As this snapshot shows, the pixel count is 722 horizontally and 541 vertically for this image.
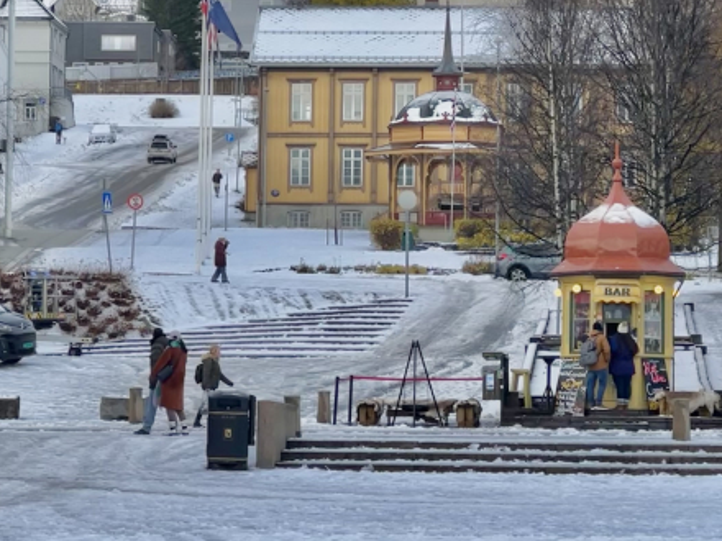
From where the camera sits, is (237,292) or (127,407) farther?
(237,292)

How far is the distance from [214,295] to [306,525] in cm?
3632

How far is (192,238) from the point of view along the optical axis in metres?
70.5

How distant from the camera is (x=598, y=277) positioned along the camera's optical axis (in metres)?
33.2

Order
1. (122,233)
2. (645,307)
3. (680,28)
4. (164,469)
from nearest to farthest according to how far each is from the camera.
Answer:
(164,469) < (645,307) < (680,28) < (122,233)

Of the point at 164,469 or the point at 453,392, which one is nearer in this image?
the point at 164,469

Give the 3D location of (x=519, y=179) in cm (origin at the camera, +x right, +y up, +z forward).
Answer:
(404, 233, 5263)

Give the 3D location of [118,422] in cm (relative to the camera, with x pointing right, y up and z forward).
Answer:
(-394, -247, 3403)

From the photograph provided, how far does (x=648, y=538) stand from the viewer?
17.4m

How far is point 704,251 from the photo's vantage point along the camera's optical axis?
71.0 metres

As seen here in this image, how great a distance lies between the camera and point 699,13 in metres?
48.2

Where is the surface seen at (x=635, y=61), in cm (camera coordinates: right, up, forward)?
(650, 495, 4853)

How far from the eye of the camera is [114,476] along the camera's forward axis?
24005 millimetres

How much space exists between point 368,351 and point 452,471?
21318 millimetres

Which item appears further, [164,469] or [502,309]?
[502,309]

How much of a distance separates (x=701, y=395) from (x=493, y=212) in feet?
130

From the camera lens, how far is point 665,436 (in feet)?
95.9

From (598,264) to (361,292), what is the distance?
23101mm

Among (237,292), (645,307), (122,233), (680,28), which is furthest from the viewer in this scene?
(122,233)

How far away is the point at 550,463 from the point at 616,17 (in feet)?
84.9

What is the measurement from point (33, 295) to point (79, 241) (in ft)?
55.2

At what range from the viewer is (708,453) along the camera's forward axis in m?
26.2

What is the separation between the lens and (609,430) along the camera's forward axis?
31.5m
